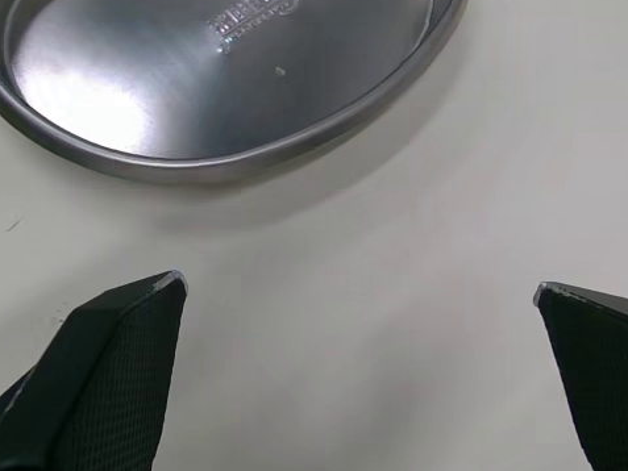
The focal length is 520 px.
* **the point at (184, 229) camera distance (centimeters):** 15.7
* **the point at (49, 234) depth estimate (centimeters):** 15.0
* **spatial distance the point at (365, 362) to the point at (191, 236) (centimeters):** 6.5
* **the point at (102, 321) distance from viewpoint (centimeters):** 7.0
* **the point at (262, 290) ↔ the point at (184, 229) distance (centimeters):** 3.0
